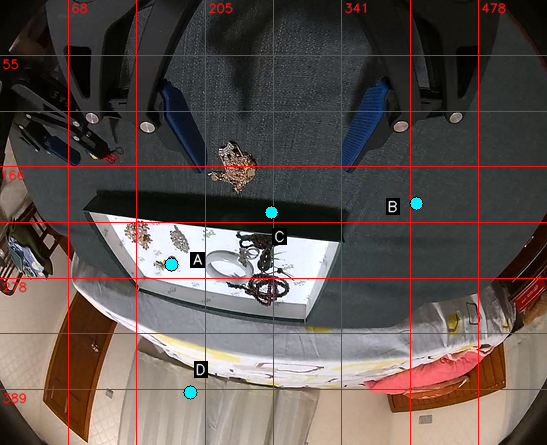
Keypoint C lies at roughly 20.2 cm from the camera.
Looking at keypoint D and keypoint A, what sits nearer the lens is keypoint A.
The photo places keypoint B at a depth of 17.8 cm.
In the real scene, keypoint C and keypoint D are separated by 186.2 cm, point to point.
